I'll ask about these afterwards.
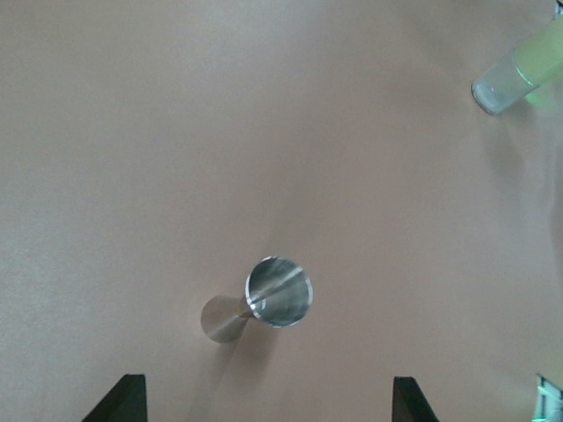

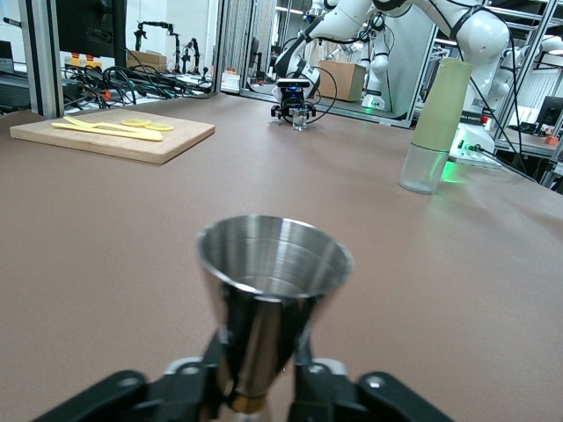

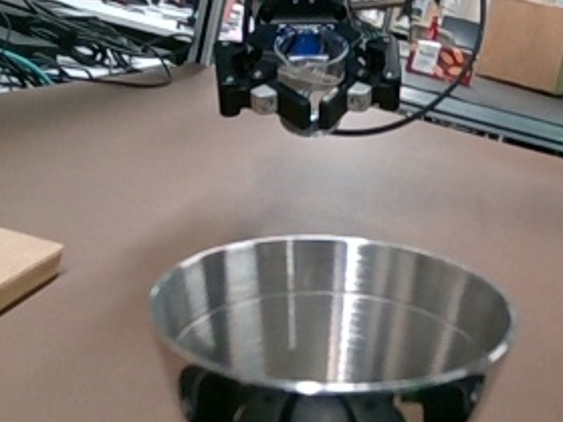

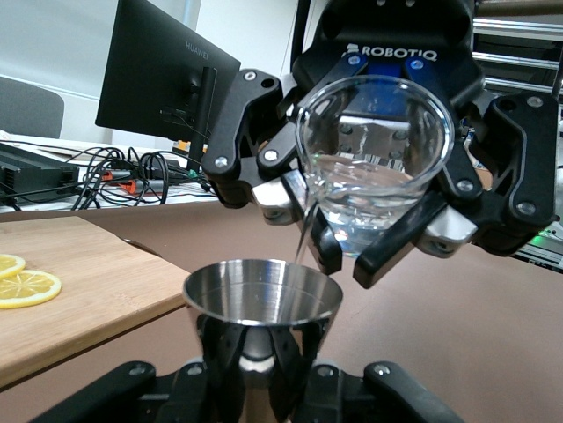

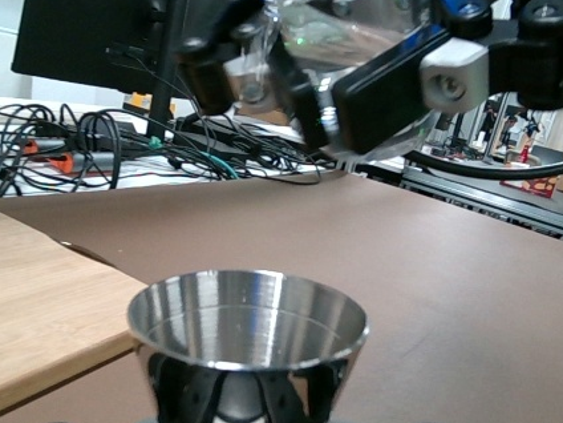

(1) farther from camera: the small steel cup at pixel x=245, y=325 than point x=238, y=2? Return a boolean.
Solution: false
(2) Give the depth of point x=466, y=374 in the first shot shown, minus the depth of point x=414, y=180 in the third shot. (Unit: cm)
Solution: -46.2 centimetres
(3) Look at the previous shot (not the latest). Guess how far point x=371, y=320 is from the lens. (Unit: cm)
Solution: roughly 42.3 centimetres
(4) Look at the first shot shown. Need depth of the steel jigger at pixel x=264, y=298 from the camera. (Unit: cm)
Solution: roughly 27.6 centimetres
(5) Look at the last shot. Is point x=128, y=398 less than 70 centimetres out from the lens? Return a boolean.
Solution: true
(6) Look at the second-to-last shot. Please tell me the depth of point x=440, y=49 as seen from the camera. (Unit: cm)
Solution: roughly 17.5 centimetres
